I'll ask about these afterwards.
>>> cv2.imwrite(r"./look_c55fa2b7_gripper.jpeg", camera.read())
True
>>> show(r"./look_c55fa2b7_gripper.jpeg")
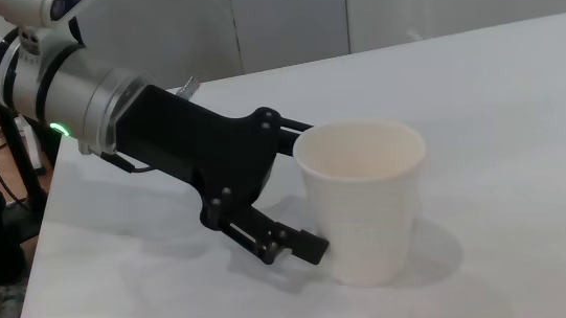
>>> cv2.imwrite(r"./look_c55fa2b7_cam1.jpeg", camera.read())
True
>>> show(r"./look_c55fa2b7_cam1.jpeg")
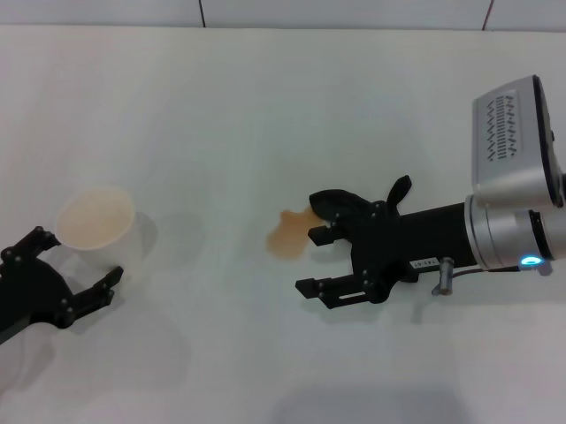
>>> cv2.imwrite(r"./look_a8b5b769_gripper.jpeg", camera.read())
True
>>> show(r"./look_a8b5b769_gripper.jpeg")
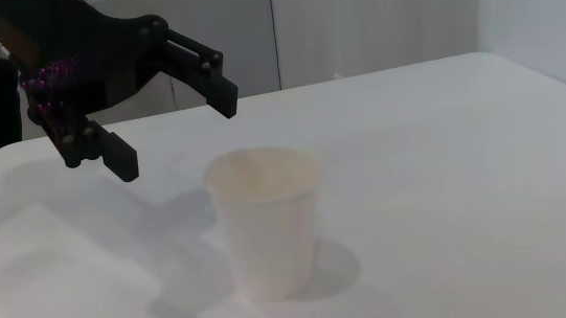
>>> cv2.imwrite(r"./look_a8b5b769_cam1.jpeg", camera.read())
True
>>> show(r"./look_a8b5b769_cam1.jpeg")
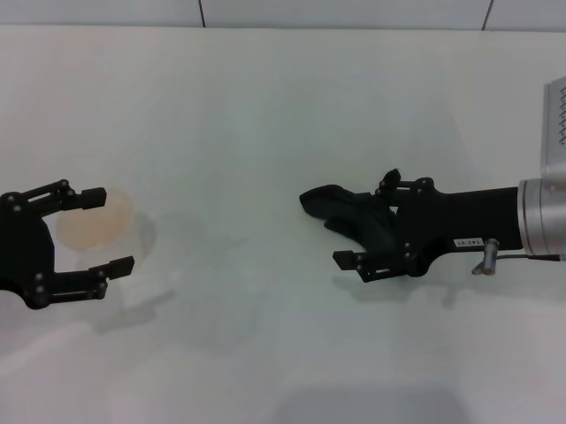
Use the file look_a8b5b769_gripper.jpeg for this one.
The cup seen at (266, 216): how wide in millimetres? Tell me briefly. Somewhere near 60 mm.
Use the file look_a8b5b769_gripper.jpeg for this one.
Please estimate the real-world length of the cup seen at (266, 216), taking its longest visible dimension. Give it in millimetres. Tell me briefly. About 99 mm, I think.
